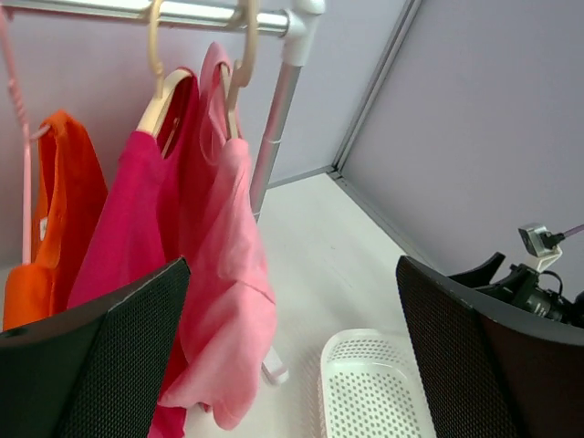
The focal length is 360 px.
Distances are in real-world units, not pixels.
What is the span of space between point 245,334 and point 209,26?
0.250 metres

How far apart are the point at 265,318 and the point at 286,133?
0.620m

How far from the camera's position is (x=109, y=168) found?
60.4cm

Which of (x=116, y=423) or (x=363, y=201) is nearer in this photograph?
(x=116, y=423)

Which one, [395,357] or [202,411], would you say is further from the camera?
[395,357]

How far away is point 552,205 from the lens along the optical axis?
729 mm

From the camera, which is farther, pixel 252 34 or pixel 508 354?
pixel 252 34

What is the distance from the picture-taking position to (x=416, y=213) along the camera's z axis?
98.0 centimetres

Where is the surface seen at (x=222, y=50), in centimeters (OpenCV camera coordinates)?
(-8.9, -20.9, 43.2)

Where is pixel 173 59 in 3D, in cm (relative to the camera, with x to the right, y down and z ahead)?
(-18.7, -25.0, 54.5)

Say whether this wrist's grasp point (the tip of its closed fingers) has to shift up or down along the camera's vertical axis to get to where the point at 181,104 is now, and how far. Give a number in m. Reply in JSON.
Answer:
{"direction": "up", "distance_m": 0.156}

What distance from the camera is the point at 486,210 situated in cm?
83.5

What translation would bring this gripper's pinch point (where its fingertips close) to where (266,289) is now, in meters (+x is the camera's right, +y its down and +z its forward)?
(-0.023, 0.042, 0.164)

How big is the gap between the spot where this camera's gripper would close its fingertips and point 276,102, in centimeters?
27.0

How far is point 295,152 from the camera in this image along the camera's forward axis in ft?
3.086

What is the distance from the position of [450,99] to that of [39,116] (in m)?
0.797

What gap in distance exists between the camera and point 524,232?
1.619 feet

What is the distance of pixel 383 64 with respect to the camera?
35.17 inches

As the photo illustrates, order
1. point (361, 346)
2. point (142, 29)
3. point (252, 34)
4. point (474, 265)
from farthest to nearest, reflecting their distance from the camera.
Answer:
point (474, 265) > point (361, 346) > point (142, 29) > point (252, 34)

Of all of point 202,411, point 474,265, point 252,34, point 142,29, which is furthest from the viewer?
point 474,265

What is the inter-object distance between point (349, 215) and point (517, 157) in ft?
1.340

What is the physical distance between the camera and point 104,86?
0.505m

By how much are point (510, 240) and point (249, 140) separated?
63.7 cm

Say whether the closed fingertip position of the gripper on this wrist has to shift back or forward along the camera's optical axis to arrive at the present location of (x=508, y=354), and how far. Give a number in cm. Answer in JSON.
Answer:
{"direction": "back", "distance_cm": 7.7}

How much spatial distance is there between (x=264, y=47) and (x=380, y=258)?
54.3cm

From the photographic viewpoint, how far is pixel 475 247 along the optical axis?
88.3 cm

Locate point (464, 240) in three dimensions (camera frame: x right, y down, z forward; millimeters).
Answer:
(428, 47, 900)
